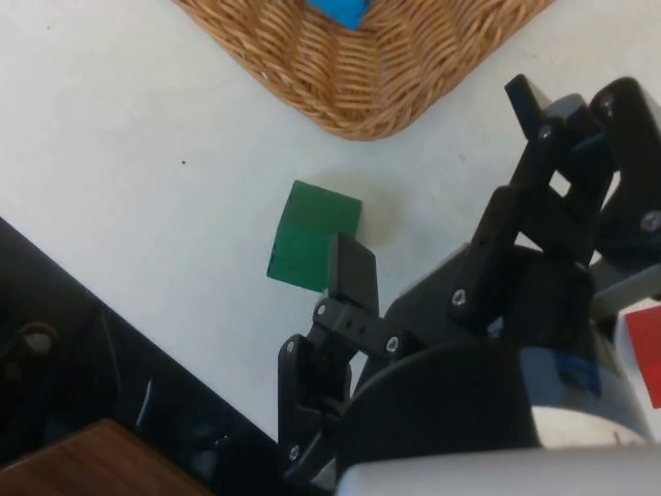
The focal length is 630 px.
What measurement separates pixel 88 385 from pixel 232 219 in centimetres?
93.6

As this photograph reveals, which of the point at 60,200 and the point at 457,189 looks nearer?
the point at 457,189

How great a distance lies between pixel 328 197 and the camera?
0.424 meters

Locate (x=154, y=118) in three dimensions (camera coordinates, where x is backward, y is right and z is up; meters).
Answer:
(-0.417, -0.118, 0.093)

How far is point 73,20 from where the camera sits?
383 millimetres

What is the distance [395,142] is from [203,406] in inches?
56.17

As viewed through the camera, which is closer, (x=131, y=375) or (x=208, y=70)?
(x=208, y=70)

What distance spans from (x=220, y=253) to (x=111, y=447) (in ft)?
1.280

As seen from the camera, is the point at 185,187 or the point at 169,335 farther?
the point at 169,335

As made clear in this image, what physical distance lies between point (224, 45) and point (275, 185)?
0.447 feet

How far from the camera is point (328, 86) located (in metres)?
0.332

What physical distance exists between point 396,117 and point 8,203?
324mm

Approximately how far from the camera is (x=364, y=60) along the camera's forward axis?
34.4 cm

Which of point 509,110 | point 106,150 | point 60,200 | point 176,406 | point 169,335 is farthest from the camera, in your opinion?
point 176,406

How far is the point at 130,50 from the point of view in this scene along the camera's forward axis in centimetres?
38.9

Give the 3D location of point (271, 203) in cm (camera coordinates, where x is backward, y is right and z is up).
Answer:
(-44.5, -4.4, 4.0)

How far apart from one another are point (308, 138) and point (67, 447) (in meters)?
0.553

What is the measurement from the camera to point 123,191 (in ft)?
1.507

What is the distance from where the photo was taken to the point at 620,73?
352 mm

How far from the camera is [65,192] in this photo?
46.8cm

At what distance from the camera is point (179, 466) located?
77.8 cm

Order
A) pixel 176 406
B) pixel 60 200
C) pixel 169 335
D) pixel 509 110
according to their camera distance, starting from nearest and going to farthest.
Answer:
pixel 509 110
pixel 60 200
pixel 169 335
pixel 176 406

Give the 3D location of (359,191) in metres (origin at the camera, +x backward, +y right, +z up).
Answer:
(-0.427, 0.019, 0.046)
